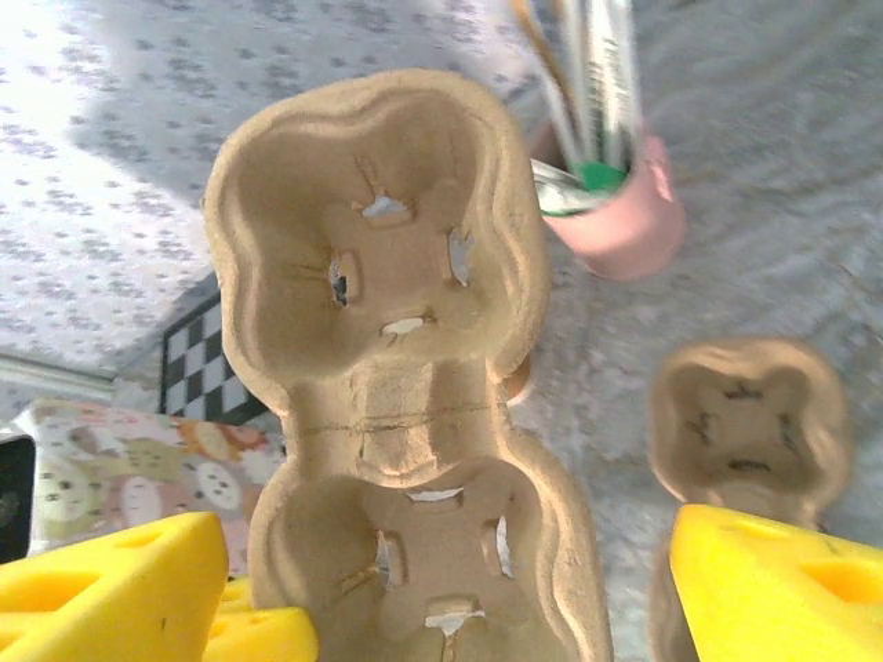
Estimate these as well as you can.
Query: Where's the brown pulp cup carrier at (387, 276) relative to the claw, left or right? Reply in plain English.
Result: Horizontally, the brown pulp cup carrier at (387, 276) is offset from the gripper to the left.
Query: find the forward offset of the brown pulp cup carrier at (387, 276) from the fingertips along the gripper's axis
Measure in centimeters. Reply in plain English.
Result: Looking down the gripper's axis, the fingertips are behind the brown pulp cup carrier at (387, 276) by 12.4 centimeters.
